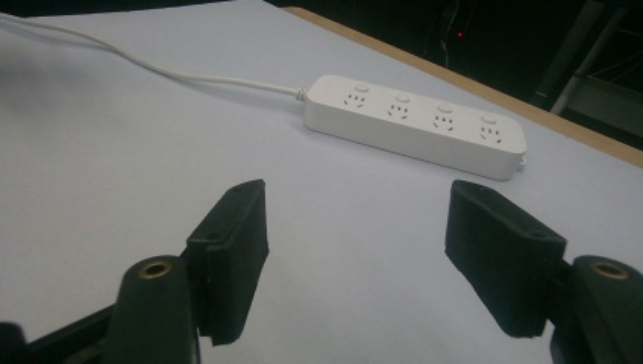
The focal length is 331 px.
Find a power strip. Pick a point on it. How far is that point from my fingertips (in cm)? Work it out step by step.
Where the fingertips would meet: at (347, 201), depth ~ 11.2 cm
Power strip: at (414, 125), depth ~ 28.8 cm
Ahead = object depth - fingertip depth = 28.8 - 11.2 = 17.6 cm
Right of the fingertips ~ 7.3 cm
Down from the fingertips ~ -5.6 cm
Distance = sqrt(ahead**2 + right**2 + down**2) = sqrt(17.6**2 + 7.3**2 + (-5.6)**2) = 19.9 cm
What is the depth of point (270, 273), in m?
0.20
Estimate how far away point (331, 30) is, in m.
0.56
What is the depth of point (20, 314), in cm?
16.5
